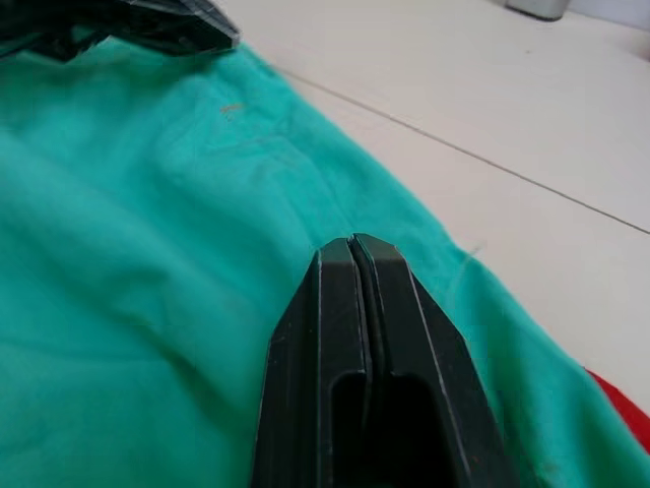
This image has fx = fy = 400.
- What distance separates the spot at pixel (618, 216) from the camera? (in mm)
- 209 mm
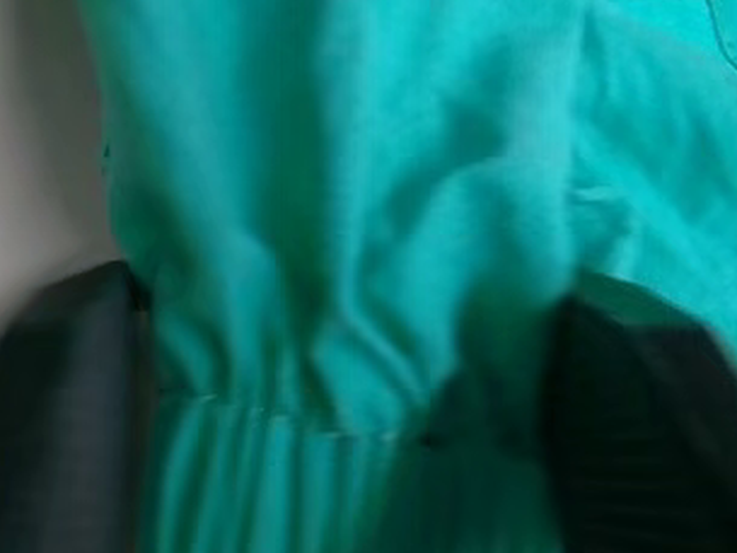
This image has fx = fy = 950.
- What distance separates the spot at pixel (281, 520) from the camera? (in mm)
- 85 mm
